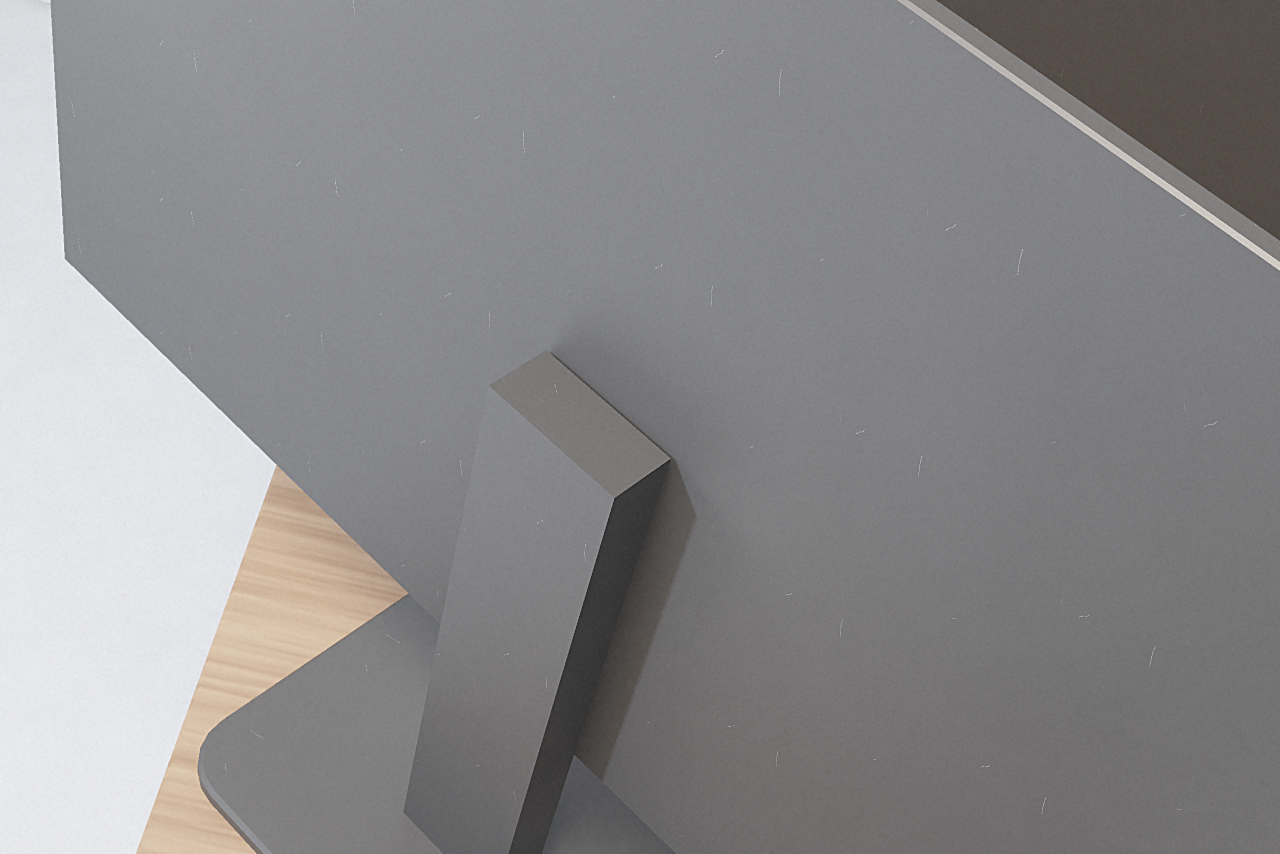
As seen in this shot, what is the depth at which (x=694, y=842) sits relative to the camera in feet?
2.178

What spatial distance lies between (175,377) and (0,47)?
1.917 ft

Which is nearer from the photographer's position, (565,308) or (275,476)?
(565,308)

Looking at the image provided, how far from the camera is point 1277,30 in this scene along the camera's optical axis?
94.8 cm

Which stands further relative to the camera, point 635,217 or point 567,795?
point 567,795

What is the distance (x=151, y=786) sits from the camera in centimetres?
169.2

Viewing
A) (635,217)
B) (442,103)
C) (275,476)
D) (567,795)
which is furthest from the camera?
(275,476)

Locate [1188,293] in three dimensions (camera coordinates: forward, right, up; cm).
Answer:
(40.2, 12.0, 2.9)

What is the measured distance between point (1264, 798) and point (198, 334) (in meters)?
0.464

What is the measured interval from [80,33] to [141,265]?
0.101 m

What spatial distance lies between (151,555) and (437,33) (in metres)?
1.400

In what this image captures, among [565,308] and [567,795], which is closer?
[565,308]

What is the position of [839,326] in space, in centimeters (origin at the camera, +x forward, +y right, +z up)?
(48.4, 5.2, 2.6)

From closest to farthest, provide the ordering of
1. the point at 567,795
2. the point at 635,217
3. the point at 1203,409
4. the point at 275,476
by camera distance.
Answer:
the point at 1203,409, the point at 635,217, the point at 567,795, the point at 275,476

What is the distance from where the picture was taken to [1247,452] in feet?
1.348

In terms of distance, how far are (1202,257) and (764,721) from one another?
253 millimetres

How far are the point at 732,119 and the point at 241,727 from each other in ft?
1.355

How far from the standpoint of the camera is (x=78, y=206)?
2.534ft

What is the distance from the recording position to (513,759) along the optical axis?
0.673 metres

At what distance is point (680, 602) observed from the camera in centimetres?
59.7

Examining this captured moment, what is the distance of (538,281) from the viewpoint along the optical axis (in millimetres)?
568

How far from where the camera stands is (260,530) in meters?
0.856

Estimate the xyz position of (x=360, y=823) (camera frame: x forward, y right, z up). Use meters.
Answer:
(0.759, -0.115, -0.163)
